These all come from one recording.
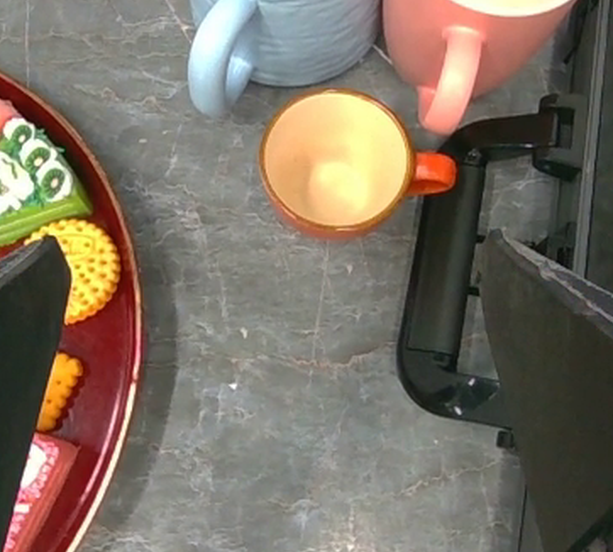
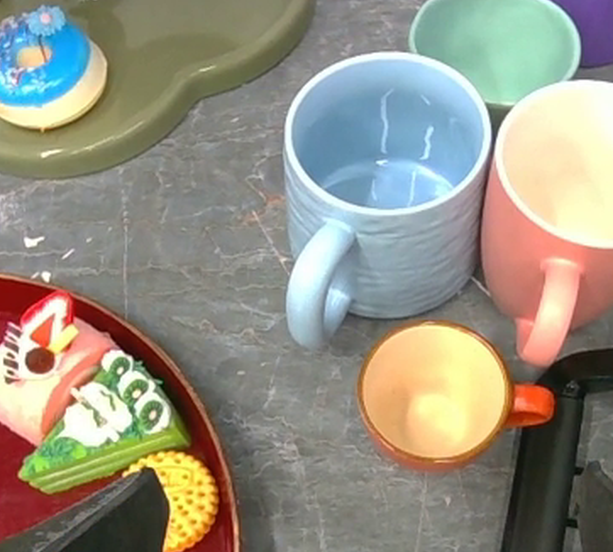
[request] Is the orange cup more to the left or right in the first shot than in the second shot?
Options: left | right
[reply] left
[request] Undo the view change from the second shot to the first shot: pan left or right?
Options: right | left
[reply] left
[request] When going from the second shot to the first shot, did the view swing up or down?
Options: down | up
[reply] down
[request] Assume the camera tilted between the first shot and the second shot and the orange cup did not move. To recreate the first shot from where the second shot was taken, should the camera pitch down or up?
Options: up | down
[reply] down
